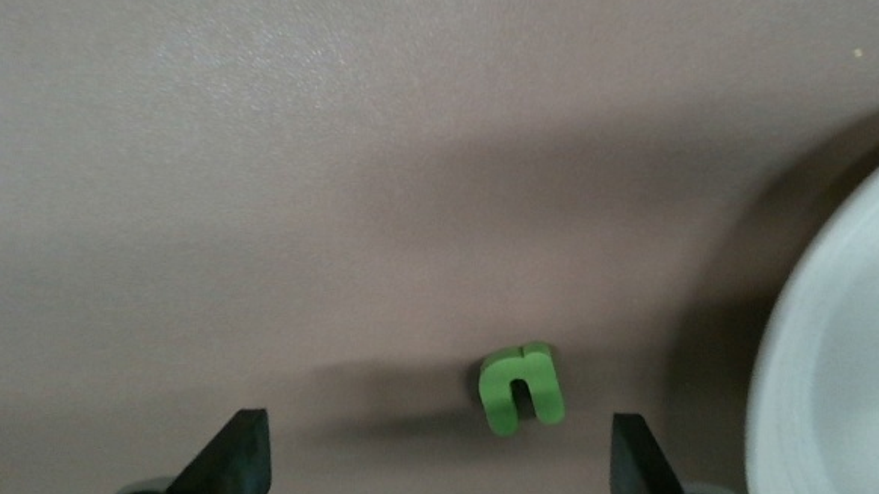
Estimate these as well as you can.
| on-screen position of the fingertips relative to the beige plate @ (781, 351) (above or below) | below |
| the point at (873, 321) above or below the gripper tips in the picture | above |
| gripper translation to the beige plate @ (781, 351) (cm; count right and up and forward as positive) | (8.9, 2.5, -0.8) |
